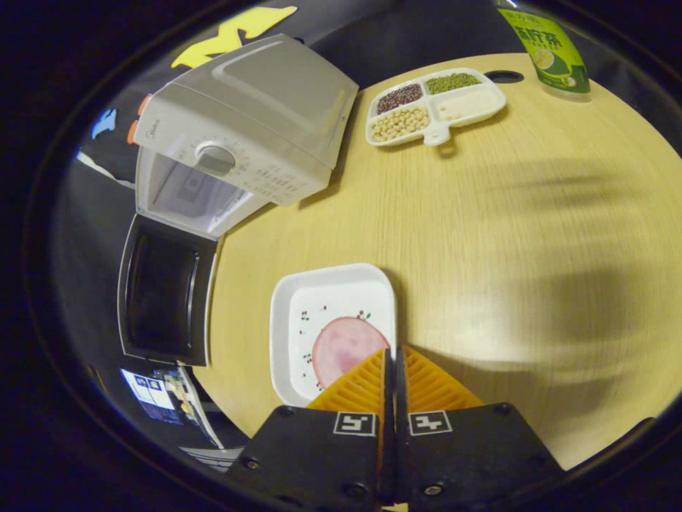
| estimated depth of the white square plate located at x=334, y=299 | 19.1 cm |
| distance the white square plate located at x=334, y=299 to the surface at x=539, y=168 | 20.1 cm |
| the surface at x=312, y=318 camera distance | 20.3 cm |
| the surface at x=368, y=336 depth value | 15.4 cm |
| the surface at x=239, y=171 or the surface at x=381, y=326 in front | the surface at x=381, y=326 |
| dist the surface at x=381, y=326 to the surface at x=384, y=302 | 2.0 cm |
